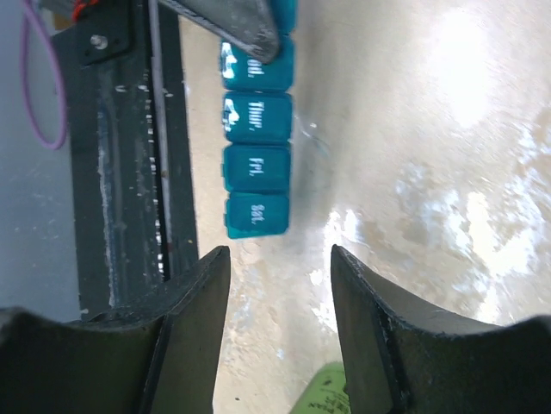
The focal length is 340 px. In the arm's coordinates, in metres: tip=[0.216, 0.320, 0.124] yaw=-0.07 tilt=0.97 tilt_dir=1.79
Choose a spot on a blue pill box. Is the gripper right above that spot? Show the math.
Blue pill box: pixel (253, 215)
Going straight down, the gripper lands at: (338, 241)
Gap right in the image ~ -0.037 m
Gap up in the image ~ 0.018 m
Image right, in the arm's axes = (cos(yaw), sin(yaw)) = (cos(-0.07), sin(-0.07)) = (0.998, -0.070)
Image up, in the arm's axes = (-sin(yaw), cos(yaw)) = (0.070, 0.998)
Move = gap right * image right + gap up * image up = -0.037 * (0.998, -0.070) + 0.018 * (0.070, 0.998) = (-0.036, 0.021) m
Goal = tip + move = (0.216, 0.320) + (-0.036, 0.021) = (0.180, 0.341) m
Length of the move = sqrt((-0.036)**2 + 0.021**2) = 0.042 m
Lined up (within 0.02 m)? 0.042 >= 0.02, so no
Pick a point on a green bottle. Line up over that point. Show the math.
Green bottle: pixel (325, 394)
Going straight down, the gripper lands at: (338, 241)
Gap right in the image ~ 0.003 m
Gap up in the image ~ -0.093 m
Image right, in the arm's axes = (cos(yaw), sin(yaw)) = (cos(-0.07), sin(-0.07)) = (0.998, -0.070)
Image up, in the arm's axes = (-sin(yaw), cos(yaw)) = (0.070, 0.998)
Move = gap right * image right + gap up * image up = 0.003 * (0.998, -0.070) + (-0.093) * (0.070, 0.998) = (-0.004, -0.093) m
Goal = tip + move = (0.216, 0.320) + (-0.004, -0.093) = (0.212, 0.227) m
Length of the move = sqrt((-0.004)**2 + (-0.093)**2) = 0.093 m
Lined up before the move (within 0.02 m)? 0.093 >= 0.02, so no
